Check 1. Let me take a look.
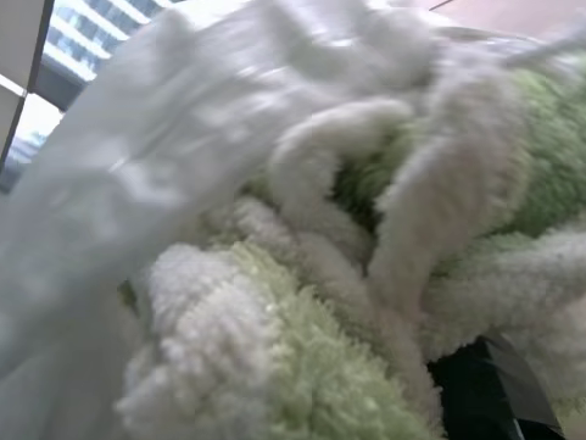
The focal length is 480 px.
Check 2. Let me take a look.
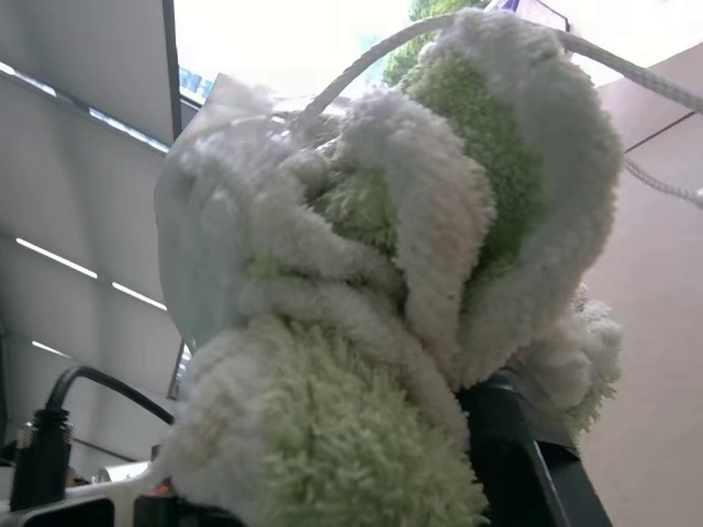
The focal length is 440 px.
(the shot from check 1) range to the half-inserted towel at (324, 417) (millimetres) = 56
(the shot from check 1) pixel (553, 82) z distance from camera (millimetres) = 66
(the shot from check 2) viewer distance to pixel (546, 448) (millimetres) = 62
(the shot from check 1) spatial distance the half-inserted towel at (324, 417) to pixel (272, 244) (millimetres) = 22
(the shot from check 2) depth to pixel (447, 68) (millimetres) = 67
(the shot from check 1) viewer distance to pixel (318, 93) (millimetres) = 77
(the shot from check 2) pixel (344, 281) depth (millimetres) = 60
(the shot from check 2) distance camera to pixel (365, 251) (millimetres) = 60
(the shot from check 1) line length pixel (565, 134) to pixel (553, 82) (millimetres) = 9
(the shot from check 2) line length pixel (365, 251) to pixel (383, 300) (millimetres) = 7
